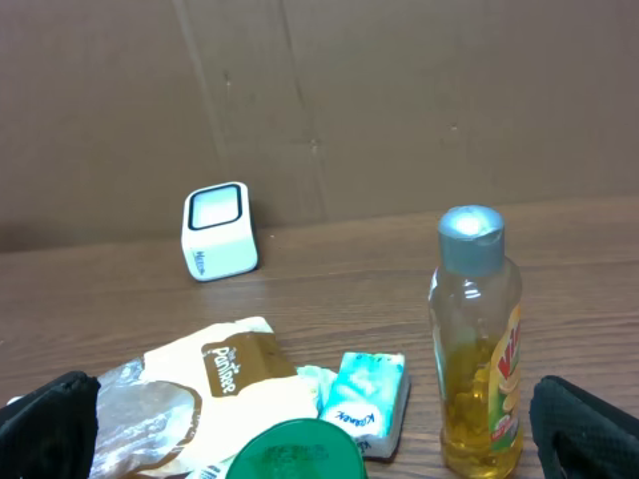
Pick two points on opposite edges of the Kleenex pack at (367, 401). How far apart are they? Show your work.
Physical size ≈ 5.1 cm
Edges: (330, 393), (403, 409)
Size in pixels = √((403 - 330)² + (409 - 393)²) = 75 px
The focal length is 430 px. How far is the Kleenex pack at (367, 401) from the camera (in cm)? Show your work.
Depth = focal length × physical size / size in pixels = 430 × 5.1 / 75 = 29.2 cm
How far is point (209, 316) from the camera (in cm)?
48.2
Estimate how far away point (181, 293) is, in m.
0.541
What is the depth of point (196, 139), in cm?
64.6
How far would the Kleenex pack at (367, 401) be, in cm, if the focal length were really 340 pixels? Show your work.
Depth = focal length × physical size / size in pixels = 340 × 5.1 / 75 = 23.1 cm
